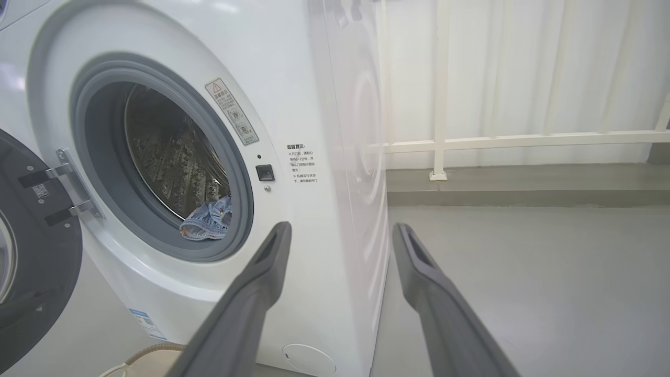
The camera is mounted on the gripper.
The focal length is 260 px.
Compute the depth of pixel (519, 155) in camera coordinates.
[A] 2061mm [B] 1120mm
[B] 1120mm
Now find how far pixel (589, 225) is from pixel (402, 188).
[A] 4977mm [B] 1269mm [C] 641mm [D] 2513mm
[C] 641mm
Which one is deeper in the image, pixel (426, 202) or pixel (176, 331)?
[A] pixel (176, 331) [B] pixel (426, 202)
[B] pixel (426, 202)
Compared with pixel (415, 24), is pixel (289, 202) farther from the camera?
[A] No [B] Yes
[A] No
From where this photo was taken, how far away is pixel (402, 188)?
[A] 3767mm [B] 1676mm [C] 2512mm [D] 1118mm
[D] 1118mm
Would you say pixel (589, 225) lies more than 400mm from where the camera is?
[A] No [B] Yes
[B] Yes
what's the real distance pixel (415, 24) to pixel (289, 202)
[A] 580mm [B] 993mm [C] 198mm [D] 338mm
[B] 993mm
